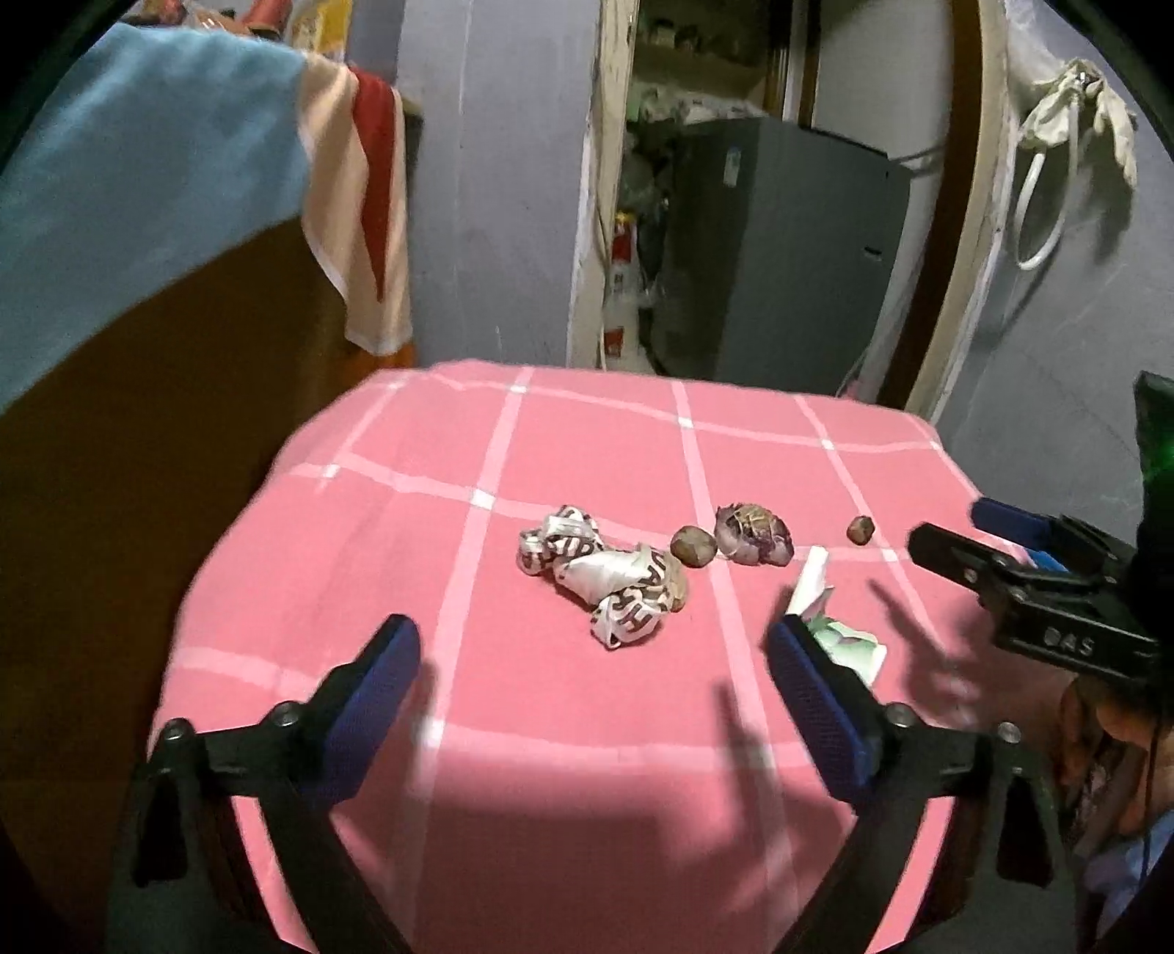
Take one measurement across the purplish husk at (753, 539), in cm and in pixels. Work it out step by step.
Physical size: about 2.9 cm
Edge pixels: (753, 503), (753, 566)
Size in pixels = 566 - 503 = 63 px
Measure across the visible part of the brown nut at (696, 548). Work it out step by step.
Physical size: about 2.0 cm
Edge pixels: (677, 530), (710, 561)
Size in pixels = sqrt((710 - 677)^2 + (561 - 530)^2) = 45 px
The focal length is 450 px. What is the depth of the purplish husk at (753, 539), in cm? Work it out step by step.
Distance from the camera = focal length * physical size / size in pixels = 450 * 2.9 / 63 = 20.7 cm
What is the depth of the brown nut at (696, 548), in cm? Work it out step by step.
Distance from the camera = focal length * physical size / size in pixels = 450 * 2.0 / 45 = 20.0 cm
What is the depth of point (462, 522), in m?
0.181
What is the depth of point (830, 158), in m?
0.696
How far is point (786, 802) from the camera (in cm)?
10.7
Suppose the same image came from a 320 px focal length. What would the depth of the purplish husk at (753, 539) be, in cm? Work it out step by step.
Distance from the camera = focal length * physical size / size in pixels = 320 * 2.9 / 63 = 14.7 cm
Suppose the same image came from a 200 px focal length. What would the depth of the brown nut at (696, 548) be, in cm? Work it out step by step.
Distance from the camera = focal length * physical size / size in pixels = 200 * 2.0 / 45 = 8.9 cm
